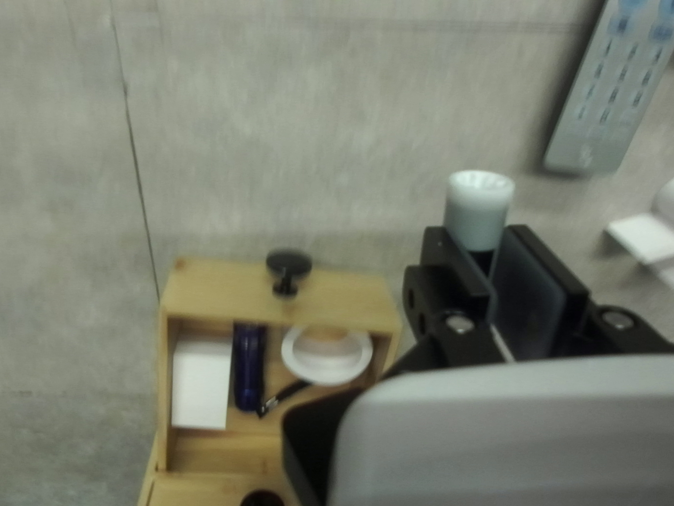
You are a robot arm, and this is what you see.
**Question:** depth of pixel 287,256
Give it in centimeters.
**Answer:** approximately 35.7 centimeters

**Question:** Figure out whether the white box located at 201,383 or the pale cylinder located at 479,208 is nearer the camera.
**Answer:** the pale cylinder

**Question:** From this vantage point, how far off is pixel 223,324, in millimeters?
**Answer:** approximately 389 millimeters

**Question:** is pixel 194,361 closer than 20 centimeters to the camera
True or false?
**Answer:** false

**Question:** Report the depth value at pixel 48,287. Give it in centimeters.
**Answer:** approximately 37.2 centimeters

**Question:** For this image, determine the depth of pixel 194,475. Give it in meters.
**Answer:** approximately 0.405 meters

